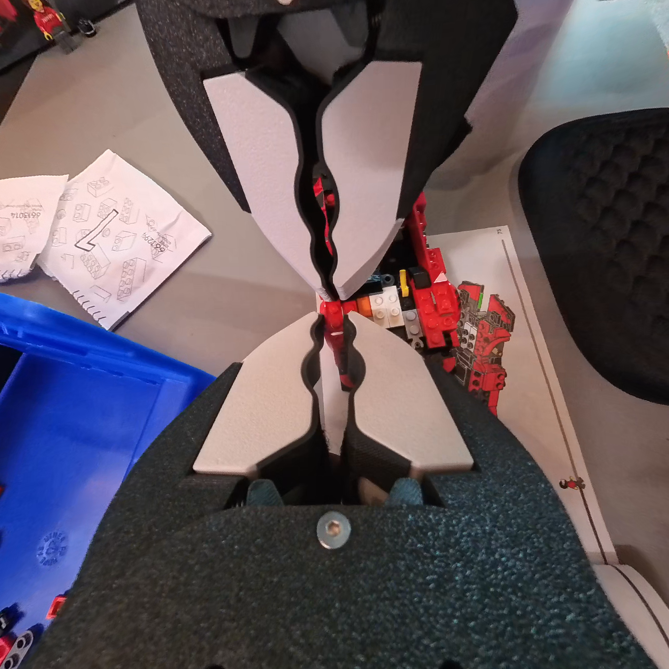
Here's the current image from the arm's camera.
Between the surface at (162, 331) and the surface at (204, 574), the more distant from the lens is the surface at (162, 331).
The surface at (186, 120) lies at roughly 3.6 inches from the camera.
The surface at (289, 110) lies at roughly 3.2 inches from the camera.
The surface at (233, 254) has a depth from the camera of 7.7 inches.
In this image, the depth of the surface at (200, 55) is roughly 3.1 inches.
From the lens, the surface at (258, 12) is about 2.6 inches away.
